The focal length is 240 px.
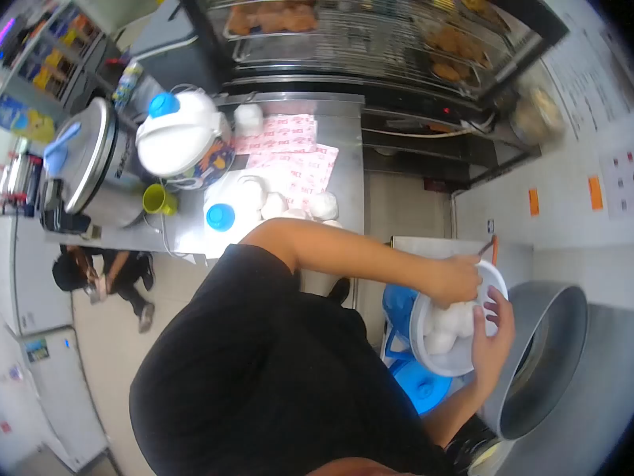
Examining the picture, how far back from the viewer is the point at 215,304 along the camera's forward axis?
0.207m

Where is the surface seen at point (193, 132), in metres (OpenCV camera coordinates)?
(-0.298, -0.261, 0.502)

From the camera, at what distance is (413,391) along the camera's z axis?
2.067 feet

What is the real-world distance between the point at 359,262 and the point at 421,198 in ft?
4.956

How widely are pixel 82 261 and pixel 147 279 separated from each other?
2.486ft

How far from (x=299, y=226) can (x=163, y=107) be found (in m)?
0.512

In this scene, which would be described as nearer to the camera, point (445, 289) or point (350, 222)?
point (445, 289)

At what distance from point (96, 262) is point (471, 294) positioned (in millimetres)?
1989

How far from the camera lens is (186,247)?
2.374 ft

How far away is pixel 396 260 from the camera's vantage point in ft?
1.101

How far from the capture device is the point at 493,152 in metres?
1.195

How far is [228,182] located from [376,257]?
563 millimetres

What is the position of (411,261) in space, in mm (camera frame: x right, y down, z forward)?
(139, 34, 339)

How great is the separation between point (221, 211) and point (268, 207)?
0.474 ft

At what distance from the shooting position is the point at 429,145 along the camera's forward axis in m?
1.363

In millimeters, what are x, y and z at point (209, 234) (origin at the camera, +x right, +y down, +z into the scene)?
(-340, -12, 721)

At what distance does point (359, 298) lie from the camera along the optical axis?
1479 mm

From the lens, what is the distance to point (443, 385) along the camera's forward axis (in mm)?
632

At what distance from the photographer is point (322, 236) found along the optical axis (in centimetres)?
32.6

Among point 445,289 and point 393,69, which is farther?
point 393,69
